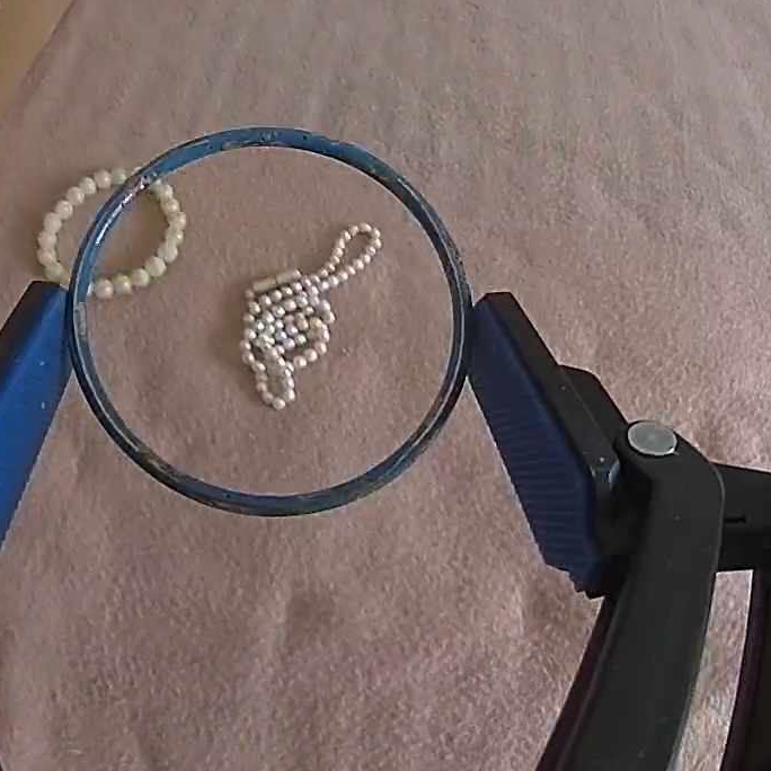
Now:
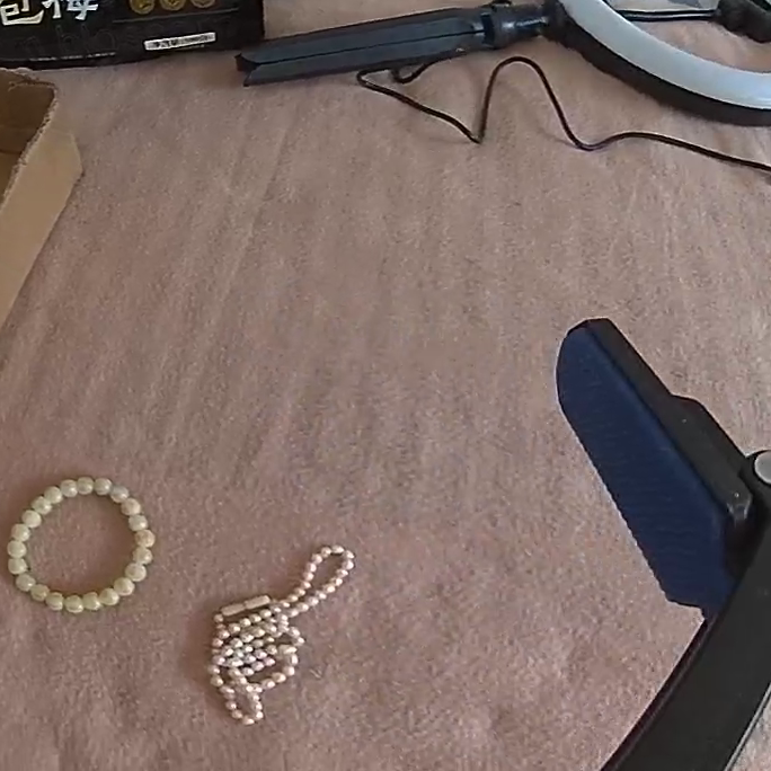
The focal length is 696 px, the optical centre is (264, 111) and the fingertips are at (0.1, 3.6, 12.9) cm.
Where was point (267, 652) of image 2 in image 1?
[299, 327]
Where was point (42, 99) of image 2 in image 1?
out of view
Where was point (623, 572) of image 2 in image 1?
[639, 274]
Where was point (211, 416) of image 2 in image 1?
[240, 114]
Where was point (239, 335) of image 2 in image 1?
[265, 50]
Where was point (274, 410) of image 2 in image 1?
[300, 109]
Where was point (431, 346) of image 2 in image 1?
[443, 65]
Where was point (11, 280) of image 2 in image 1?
[49, 13]
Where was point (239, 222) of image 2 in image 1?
out of view
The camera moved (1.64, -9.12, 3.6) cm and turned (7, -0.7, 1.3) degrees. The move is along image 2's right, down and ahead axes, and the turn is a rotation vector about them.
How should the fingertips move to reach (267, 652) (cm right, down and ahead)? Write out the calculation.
In image 1: (299, 327)
Lens distortion: too large to triangulate
Depth ≈ 19.8 cm
Right of the camera ≈ 0.1 cm
Down from the camera ≈ 19.8 cm
From the fingertips = (right, down, depth) - fingertips = (0.1, 19.8, 19.8) - (0.1, 3.6, 12.9) = (0.0, 16.2, 6.9) cm
Between the fingers? no
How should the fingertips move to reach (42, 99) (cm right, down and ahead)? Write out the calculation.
In image 1: out of view, so can't triangulate
Depth ≈ 36.0 cm
Right of the camera ≈ -12.0 cm
Down from the camera ≈ -0.6 cm
From the fingertips = (right, down, depth) - fingertips = (-12.0, -0.6, 36.0) - (0.1, 3.6, 12.9) = (-12.1, -4.2, 23.1) cm
Between the fingers? no
